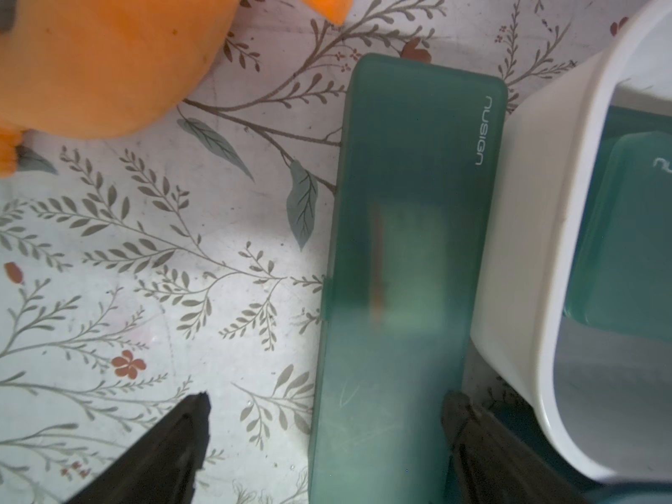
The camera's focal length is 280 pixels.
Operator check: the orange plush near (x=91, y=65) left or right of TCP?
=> left
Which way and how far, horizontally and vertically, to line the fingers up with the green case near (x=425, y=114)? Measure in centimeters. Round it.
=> right: 4 centimeters; up: 8 centimeters
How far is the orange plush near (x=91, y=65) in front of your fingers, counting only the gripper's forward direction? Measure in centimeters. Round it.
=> 4 centimeters
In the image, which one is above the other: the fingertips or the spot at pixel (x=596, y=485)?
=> the fingertips
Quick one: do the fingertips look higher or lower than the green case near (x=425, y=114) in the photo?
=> lower
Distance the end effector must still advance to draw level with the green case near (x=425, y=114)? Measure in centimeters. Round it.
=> 7 centimeters
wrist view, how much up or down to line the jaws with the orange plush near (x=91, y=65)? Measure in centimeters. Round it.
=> up: 10 centimeters
